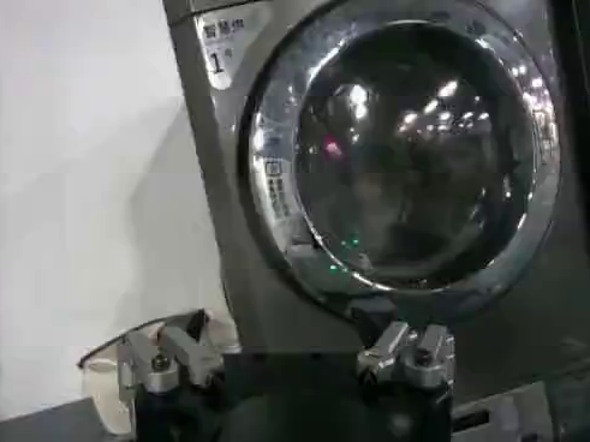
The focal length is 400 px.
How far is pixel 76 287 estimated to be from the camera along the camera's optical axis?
1.126 metres

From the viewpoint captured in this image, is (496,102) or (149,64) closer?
(496,102)

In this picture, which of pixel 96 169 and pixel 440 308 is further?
pixel 96 169

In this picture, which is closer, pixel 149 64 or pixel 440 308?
pixel 440 308

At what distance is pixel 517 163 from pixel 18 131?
1258mm

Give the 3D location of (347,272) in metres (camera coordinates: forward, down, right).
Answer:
(0.622, 0.079, 0.080)

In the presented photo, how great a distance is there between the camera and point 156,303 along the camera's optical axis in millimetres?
1162

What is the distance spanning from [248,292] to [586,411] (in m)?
0.683

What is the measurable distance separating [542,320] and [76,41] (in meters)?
1.361

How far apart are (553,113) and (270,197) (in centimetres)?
47.7

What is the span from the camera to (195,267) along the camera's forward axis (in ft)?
3.859

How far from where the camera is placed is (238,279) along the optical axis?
65.5 centimetres

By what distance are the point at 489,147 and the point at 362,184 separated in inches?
8.86

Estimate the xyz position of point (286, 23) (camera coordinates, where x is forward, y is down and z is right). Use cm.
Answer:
(63.8, -31.6, -1.5)

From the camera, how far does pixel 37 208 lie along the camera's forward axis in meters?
1.108

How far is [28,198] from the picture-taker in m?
1.104

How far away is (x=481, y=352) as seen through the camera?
742mm

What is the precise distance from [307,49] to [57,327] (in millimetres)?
1058

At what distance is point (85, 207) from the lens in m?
1.127

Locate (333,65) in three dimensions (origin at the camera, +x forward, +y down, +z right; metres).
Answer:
(0.631, -0.244, 0.059)

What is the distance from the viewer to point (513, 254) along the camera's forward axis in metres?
0.663
